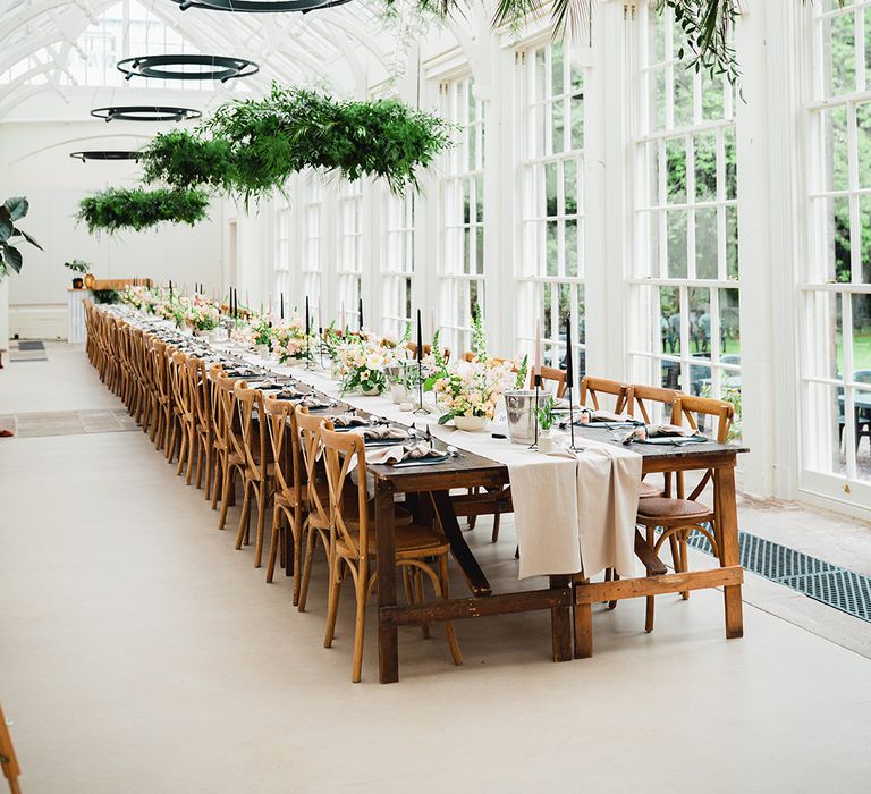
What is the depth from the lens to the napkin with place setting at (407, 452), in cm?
409.4
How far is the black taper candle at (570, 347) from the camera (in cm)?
392.8
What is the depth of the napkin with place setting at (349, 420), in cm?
481.6
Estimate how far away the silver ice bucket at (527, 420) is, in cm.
451.6
